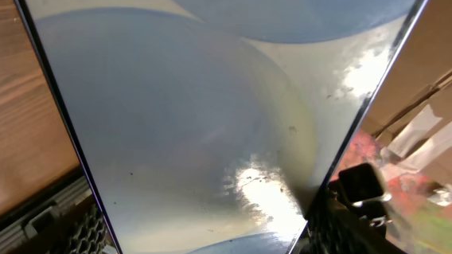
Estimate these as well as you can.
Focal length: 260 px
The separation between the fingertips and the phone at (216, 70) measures 6 cm.
